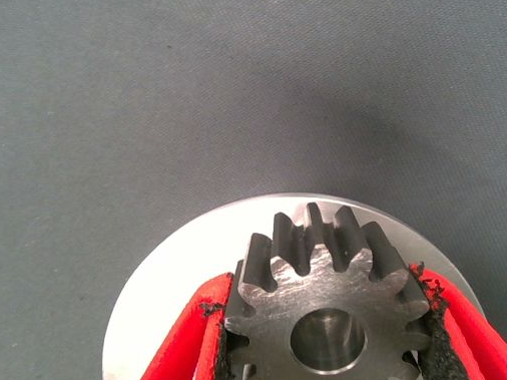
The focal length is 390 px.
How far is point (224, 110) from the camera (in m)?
0.123
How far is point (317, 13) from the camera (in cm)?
11.6
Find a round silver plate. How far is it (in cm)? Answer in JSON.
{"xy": [206, 249], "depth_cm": 12.6}
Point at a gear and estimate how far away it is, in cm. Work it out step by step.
Pixel: (327, 304)
Edges: (226, 314), (427, 308)
Size in pixels = sqrt((427 - 226)^2 + (314 - 308)^2) = 201 px
Real size ≈ 3.9 cm
Depth = focal length * real size / size in pixels = 390 * 3.9 / 201 = 7.6 cm
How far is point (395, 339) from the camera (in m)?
0.076
